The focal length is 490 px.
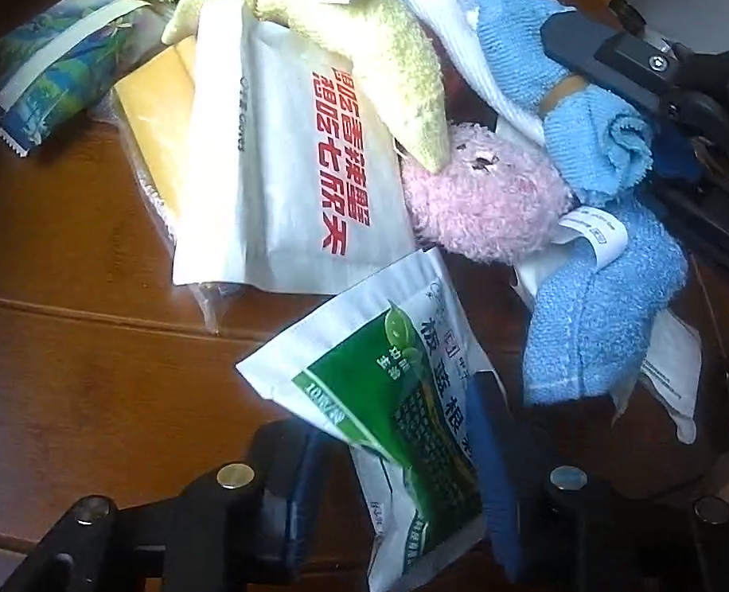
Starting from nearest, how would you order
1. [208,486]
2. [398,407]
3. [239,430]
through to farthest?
[208,486] → [398,407] → [239,430]

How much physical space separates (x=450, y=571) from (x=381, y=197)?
0.349ft

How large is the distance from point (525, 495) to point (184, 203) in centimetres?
9.3

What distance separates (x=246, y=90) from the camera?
11.1cm

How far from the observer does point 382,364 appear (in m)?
0.100

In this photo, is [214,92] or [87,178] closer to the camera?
[214,92]

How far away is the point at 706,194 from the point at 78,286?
202 mm

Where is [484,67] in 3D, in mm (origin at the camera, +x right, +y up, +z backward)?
(40, 78, -150)

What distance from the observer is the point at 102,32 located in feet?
0.447

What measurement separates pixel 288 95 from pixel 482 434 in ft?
0.310

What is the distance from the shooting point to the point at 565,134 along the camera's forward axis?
12.0cm

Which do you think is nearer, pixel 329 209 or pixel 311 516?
pixel 311 516

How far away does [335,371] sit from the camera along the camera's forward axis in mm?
93

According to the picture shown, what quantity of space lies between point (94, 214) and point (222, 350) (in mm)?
58

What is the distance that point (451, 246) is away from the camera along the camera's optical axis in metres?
0.133

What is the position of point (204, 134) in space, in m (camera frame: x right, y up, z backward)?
(-0.039, 0.038, -0.108)

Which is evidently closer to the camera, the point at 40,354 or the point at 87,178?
the point at 40,354

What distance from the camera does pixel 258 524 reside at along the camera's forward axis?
0.248 feet

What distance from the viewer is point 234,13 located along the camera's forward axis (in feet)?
0.379

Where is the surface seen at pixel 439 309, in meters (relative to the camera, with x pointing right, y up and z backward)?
(0.018, -0.003, -0.117)

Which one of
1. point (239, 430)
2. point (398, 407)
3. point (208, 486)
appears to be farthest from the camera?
point (239, 430)

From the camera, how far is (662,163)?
0.436ft

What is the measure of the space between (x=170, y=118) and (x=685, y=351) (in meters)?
0.226
